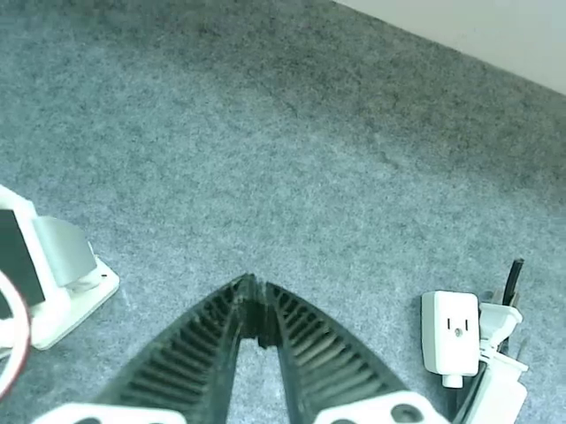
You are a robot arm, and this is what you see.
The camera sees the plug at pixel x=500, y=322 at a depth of 24.7 cm.
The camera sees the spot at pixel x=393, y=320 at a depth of 25.4 cm.
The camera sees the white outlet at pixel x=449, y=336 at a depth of 23.9 cm.
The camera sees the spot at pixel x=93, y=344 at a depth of 21.8 cm.
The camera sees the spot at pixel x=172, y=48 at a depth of 27.5 cm.
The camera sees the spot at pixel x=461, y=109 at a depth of 30.9 cm.
